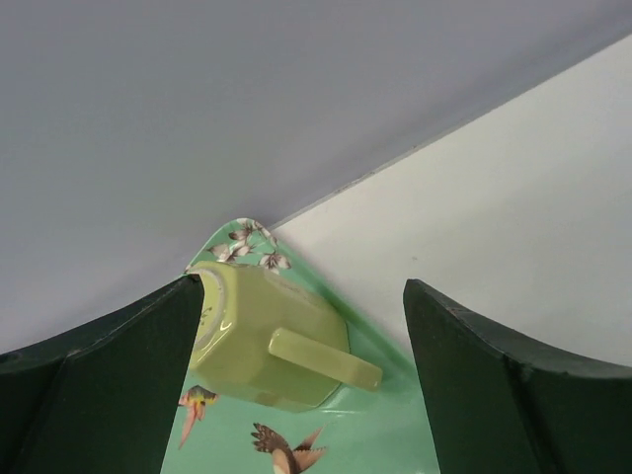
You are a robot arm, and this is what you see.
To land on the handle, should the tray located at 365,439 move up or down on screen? up
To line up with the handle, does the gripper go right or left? right
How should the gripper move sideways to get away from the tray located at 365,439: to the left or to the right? left
